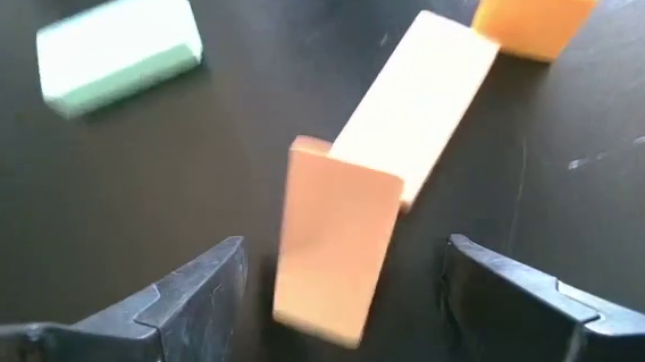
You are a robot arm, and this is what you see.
If this photo were printed as a transparency, would the pale mint block located at column 112, row 50 appear on the left or right when viewed face-up?
[1] right
[2] left
Answer: [2]
Suppose someone exchanges the positions of the orange block located at column 530, row 16 and the pale mint block located at column 112, row 50; where would the pale mint block located at column 112, row 50 sit relative to the orange block located at column 530, row 16 in the photo, left or right?
[1] right
[2] left
Answer: [1]
